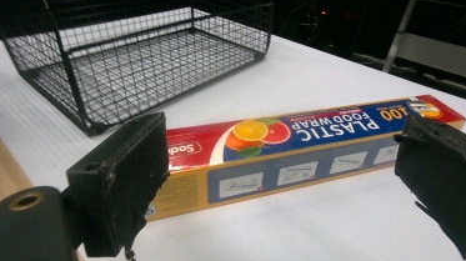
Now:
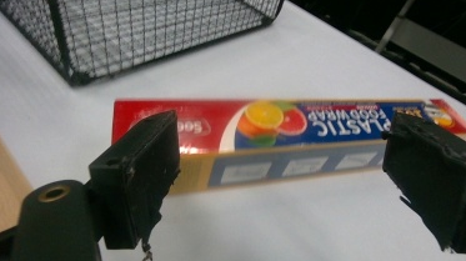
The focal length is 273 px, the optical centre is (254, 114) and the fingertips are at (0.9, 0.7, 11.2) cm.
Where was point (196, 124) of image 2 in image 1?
[189, 146]
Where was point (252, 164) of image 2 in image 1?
[245, 175]
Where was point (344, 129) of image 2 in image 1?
[327, 133]
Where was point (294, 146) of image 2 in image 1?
[279, 153]
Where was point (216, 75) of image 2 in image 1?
[213, 108]
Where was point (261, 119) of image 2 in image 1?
[247, 134]
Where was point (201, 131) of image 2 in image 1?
[193, 151]
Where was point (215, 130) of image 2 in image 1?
[206, 148]
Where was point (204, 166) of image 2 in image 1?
[199, 182]
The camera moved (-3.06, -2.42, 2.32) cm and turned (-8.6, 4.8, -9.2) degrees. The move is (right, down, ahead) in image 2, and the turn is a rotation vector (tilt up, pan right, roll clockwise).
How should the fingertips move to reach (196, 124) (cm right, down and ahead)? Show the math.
In image 1: (189, 146)
Lens distortion: small
With the camera's turn undone = (189, 146) rotated by (8.6, -4.8, 9.2) degrees = (164, 92)
Shift in x = 164 - 196 = -32 px
Pixels from centre = 164 - 254 = -90 px
Depth = (focal length * move right - pixels from centre * move ahead) / shift = (273 * (-3.06) - (-90) * 2.32) / (-32) = (-835.38 - (-208.8)) / (-32) = -626.58 / (-32) = 19.6 cm
Right of the camera = (x - centre x) * depth / focal length = (196 - 254) * 19.6 / 273 = -4.2 cm
Down from the camera = (y - centre y) * depth / focal length = (124 - 114) * 19.6 / 273 = 0.7 cm
Offset = (right, down, depth) - fingertips = (-4.2, 0.7, 19.6) - (0.9, 0.7, 11.2) = (-5.1, 0.0, 8.4) cm
Between the fingers? no
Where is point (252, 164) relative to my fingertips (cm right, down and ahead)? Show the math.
In image 1: (245, 175)
Lens distortion: small
With the camera's turn undone = (245, 175) rotated by (8.6, -4.8, 9.2) degrees = (216, 130)
Shift in x = 216 - 252 = -36 px
Pixels from centre = 216 - 254 = -38 px
Depth = (focal length * move right - pixels from centre * move ahead) / shift = (273 * (-3.06) - (-38) * 2.32) / (-36) = (-835.38 - (-88.16)) / (-36) = -747.22 / (-36) = 20.8 cm
Right of the camera = (x - centre x) * depth / focal length = (252 - 254) * 20.8 / 273 = -0.2 cm
Down from the camera = (y - centre y) * depth / focal length = (164 - 114) * 20.8 / 273 = 3.8 cm
Offset = (right, down, depth) - fingertips = (-0.2, 3.8, 20.8) - (0.9, 0.7, 11.2) = (-1.1, 3.1, 9.6) cm
Between the fingers? no
